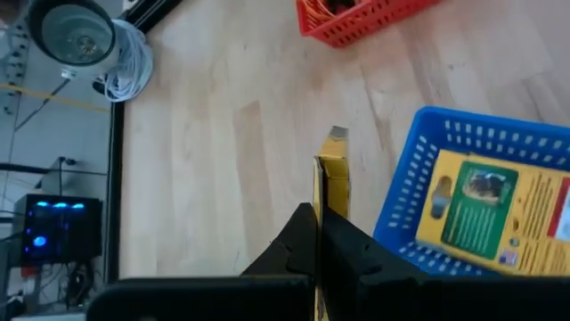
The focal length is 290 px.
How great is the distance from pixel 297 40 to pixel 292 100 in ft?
0.272

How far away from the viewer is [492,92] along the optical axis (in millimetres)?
238

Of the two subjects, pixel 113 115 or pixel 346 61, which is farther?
pixel 113 115

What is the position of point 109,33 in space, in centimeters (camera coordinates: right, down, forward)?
(-31.4, -23.1, 50.4)

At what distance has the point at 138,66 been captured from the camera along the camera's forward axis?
0.563m

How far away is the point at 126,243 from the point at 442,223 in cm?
51.5

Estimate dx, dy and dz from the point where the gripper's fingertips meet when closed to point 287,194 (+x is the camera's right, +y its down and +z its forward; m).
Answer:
(-0.010, 0.016, 0.227)

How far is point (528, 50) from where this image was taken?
230 mm

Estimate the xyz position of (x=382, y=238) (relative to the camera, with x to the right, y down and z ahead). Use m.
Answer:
(0.070, 0.055, 0.212)

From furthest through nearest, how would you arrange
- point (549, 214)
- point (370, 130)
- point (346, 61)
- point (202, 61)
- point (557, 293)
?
point (202, 61), point (346, 61), point (370, 130), point (549, 214), point (557, 293)

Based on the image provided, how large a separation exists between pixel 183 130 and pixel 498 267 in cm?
44.3

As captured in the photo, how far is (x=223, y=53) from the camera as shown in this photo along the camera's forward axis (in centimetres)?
45.9

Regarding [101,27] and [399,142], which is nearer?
[399,142]

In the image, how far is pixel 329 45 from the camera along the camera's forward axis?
0.327 m

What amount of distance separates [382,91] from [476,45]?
3.42 inches

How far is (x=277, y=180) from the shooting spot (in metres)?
0.349

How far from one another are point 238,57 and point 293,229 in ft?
1.325

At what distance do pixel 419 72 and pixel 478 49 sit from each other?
0.049 meters

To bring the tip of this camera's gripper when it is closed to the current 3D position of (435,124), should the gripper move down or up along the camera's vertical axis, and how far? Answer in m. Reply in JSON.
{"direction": "up", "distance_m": 0.049}

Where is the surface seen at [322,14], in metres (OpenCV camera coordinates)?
(0.038, -0.158, 0.304)

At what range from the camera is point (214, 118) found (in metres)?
0.440

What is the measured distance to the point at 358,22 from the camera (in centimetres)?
29.4

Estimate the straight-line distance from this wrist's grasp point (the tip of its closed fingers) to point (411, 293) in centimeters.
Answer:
7.1

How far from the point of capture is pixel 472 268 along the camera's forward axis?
7.70 inches

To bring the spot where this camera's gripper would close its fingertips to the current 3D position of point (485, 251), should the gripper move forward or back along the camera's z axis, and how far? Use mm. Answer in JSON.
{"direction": "forward", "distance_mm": 79}

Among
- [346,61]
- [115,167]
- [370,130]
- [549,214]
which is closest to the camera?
[549,214]

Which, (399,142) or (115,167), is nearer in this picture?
(399,142)
